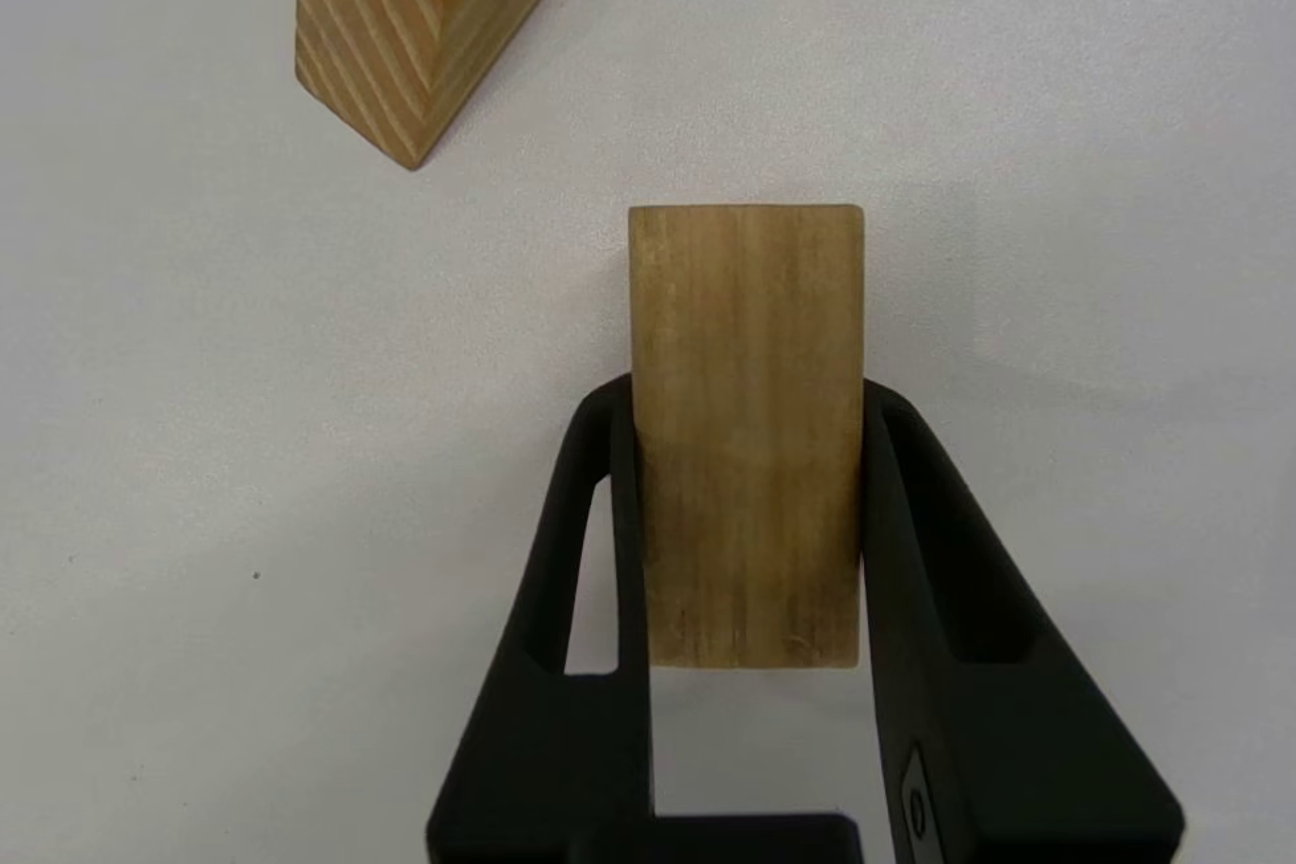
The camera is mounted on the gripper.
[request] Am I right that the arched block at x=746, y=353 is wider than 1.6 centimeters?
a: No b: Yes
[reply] b
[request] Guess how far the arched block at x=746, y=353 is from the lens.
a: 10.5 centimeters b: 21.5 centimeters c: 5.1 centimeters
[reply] a
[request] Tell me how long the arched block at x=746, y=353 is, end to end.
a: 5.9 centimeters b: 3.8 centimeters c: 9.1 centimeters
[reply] a
